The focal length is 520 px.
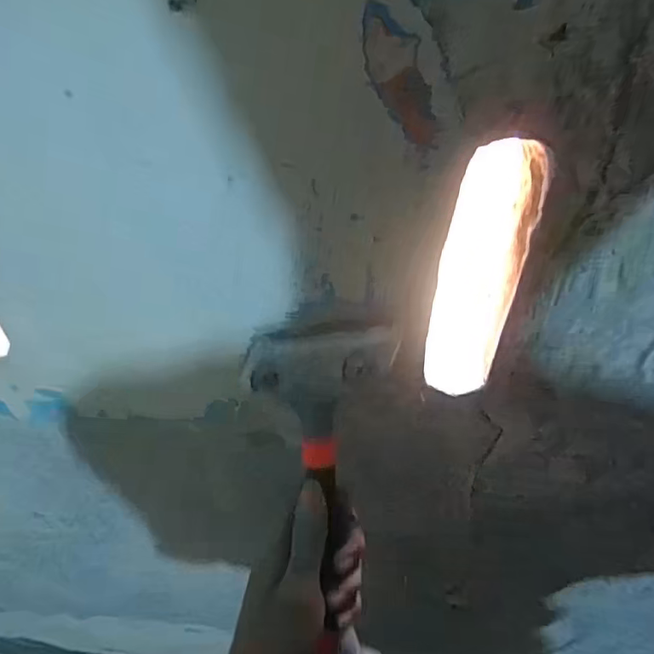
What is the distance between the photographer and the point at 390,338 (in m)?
0.296

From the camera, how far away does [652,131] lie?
0.686 feet

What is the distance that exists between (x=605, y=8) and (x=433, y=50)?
6.2 centimetres

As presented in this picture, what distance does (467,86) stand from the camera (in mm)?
207

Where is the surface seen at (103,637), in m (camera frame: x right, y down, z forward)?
(-0.471, 0.662, 1.096)

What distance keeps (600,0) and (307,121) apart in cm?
11.8

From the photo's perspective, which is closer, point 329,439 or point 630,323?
point 630,323

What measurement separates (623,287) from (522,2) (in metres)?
0.150

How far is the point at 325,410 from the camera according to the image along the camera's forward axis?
0.315 metres

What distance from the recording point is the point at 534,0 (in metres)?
0.186

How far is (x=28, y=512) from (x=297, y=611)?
16.85 inches

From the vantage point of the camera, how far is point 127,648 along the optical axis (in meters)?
1.117

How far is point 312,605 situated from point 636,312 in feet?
0.833

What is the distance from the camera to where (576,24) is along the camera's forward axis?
0.621 ft

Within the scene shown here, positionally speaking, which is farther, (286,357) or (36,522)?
(36,522)

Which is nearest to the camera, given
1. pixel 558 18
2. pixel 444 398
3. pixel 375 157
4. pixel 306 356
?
pixel 558 18

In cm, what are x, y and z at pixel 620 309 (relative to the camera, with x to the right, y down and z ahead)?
(16.2, -0.9, 27.4)

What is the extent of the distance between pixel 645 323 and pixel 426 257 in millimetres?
132

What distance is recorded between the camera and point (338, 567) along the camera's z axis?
0.325m

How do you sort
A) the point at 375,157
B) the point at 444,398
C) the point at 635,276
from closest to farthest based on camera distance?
the point at 375,157
the point at 635,276
the point at 444,398

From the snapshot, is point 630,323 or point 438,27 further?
point 630,323

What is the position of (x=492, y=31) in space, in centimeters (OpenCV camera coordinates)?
(6.2, -10.8, 19.4)

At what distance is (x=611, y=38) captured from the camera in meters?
0.190
